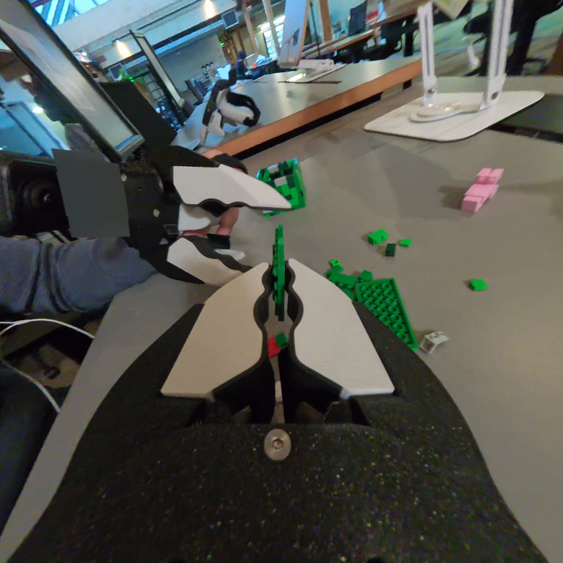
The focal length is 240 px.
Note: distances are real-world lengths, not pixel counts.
**How far is point (269, 175) from point (20, 151)? Round it.**
618 cm

**What's the z-distance of point (20, 282) from the camera? Round it.**
30 cm

**Which of point (461, 20) and point (127, 300) is the camera farther from?**
point (461, 20)

